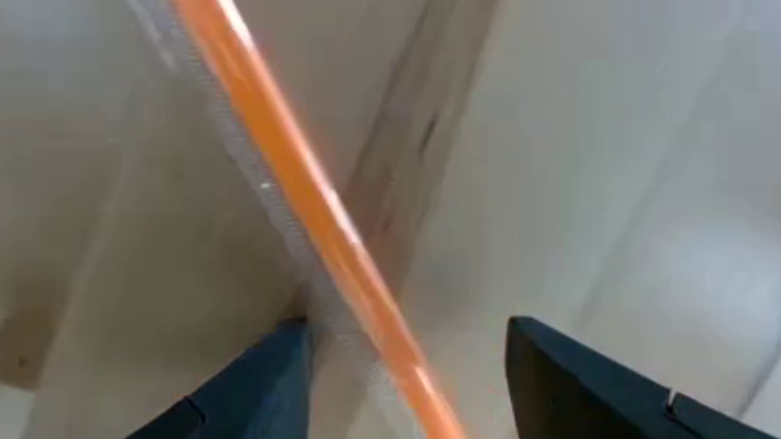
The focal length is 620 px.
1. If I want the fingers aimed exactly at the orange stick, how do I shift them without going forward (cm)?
Aligning the claw with the orange stick in the tool frame takes 3.4 cm left and 5.4 cm up.
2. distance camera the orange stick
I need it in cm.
The orange stick has a depth from the camera of 9.1 cm.
